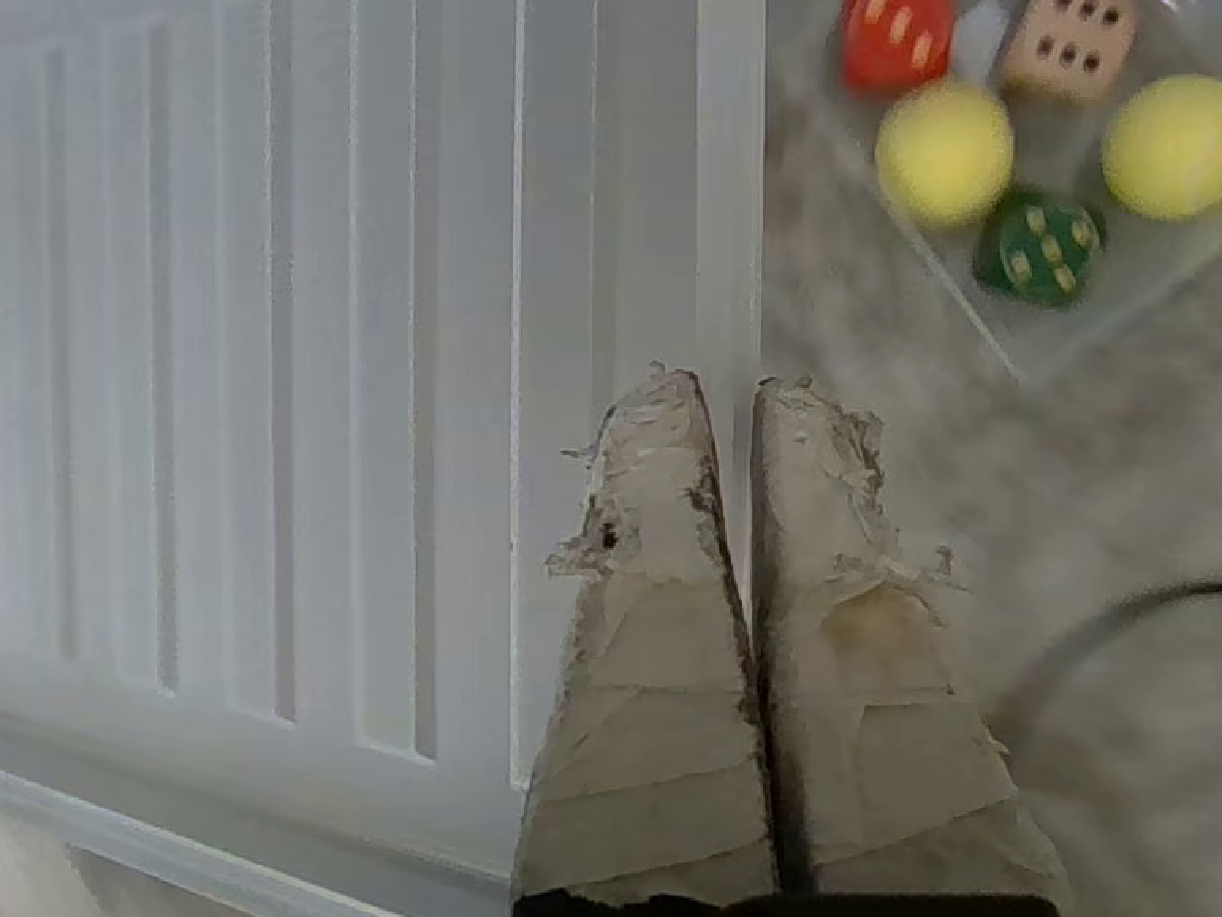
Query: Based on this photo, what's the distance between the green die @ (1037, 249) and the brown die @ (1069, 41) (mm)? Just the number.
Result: 96
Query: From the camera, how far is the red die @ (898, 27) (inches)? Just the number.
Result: 19.2
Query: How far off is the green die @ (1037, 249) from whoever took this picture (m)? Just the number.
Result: 0.496
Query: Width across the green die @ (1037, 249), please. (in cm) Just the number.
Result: 5.6
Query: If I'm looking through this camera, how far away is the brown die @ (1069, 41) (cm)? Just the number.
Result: 47.6
